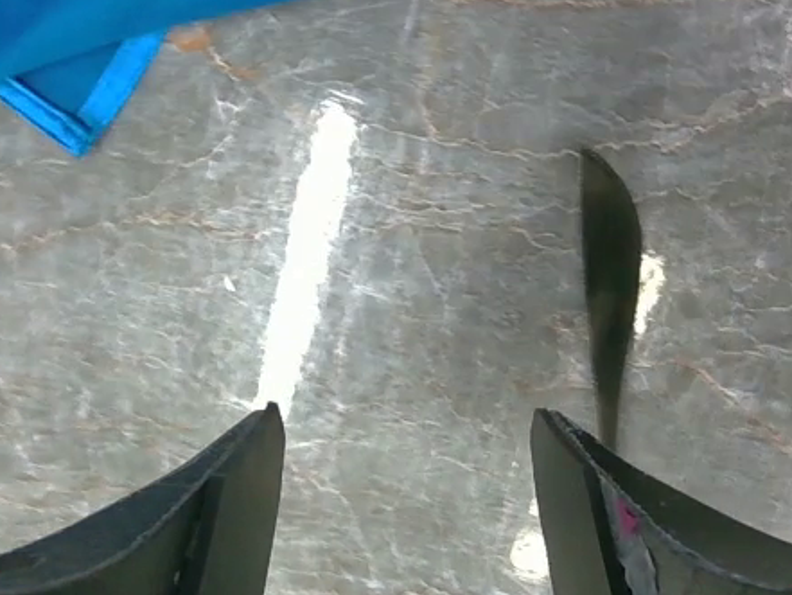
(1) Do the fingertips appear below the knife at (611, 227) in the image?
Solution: Yes
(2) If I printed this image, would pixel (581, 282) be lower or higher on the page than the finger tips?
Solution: Higher
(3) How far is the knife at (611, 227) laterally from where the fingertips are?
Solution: Right by 0.053 metres
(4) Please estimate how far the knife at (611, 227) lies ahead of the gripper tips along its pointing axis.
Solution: 0.057 metres
